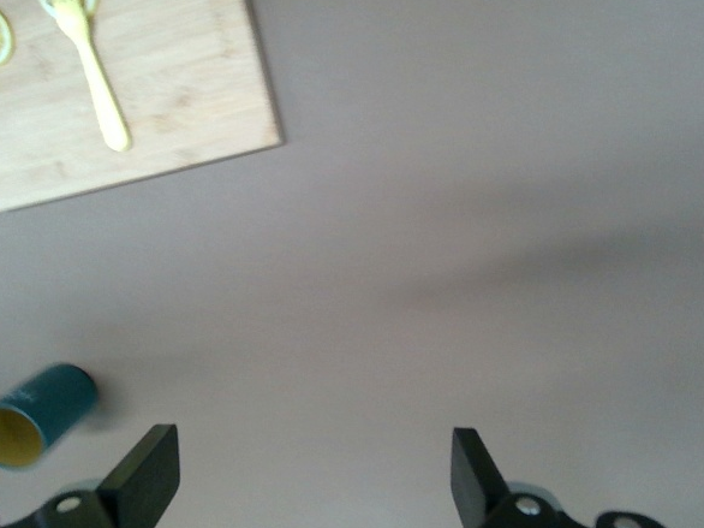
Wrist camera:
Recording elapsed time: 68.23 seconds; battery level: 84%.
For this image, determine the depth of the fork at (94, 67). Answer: about 44.5 centimetres
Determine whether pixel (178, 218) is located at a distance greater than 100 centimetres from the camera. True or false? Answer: false
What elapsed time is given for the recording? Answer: 68.23 seconds
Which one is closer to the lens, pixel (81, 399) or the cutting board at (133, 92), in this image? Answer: the cutting board at (133, 92)
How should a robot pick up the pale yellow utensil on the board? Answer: Grip it gently by its handle and lift it straight up so nothing around it is disturbed.
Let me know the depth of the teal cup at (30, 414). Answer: about 47.5 centimetres
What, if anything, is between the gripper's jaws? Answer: The gripper isn't holding anything; its jaws are open and empty.
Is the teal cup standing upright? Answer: No, it's on its side.
